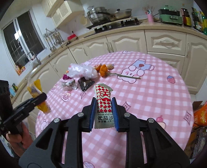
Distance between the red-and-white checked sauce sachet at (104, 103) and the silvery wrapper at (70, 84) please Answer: 21.4 cm
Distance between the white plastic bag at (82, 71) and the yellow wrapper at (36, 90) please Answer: 15.7 cm
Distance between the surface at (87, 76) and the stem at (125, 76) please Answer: 12.1 cm
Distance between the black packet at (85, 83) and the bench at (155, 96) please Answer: 21.5 cm
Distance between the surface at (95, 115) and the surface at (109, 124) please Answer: 2.2 cm
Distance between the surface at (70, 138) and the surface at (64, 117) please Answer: 19.2 cm
